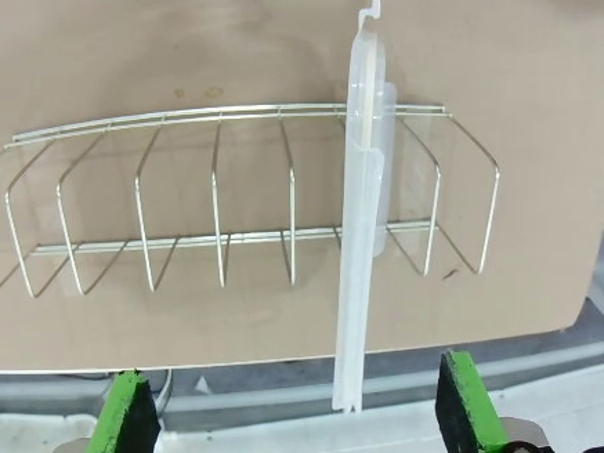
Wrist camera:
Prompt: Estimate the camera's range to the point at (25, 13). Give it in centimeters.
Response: Approx. 28.3 cm.

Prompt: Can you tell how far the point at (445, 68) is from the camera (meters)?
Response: Approx. 0.315 m.

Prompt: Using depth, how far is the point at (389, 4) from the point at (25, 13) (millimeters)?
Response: Approx. 241 mm.

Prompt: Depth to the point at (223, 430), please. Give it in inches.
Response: Approx. 62.8 in.

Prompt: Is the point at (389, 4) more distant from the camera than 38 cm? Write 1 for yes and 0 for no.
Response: 0

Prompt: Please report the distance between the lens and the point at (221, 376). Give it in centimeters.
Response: Approx. 162.4 cm.

